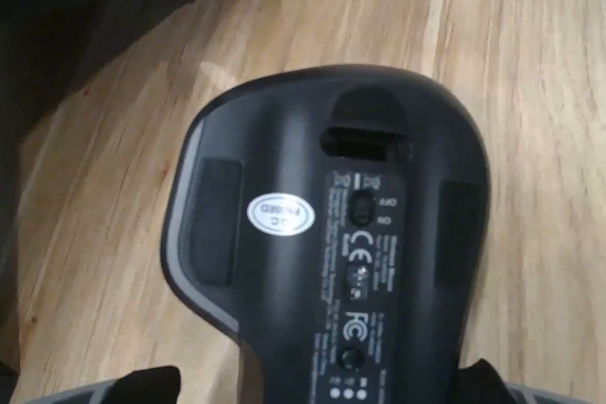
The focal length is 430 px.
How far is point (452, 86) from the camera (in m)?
0.158
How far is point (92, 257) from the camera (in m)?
0.169
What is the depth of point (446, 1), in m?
0.169
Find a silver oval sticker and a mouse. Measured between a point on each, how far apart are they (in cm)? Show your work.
Silver oval sticker: pixel (279, 215), depth: about 10.2 cm
Mouse: pixel (326, 277), depth: about 10.1 cm
Offset across the image: about 1.9 cm
Depth offset = 10.2 - 10.1 = 0.1 cm
Straight-line distance = sqrt(offset across the image^2 + depth offset^2) = sqrt(1.9^2 + 0.1^2) = 1.9 cm
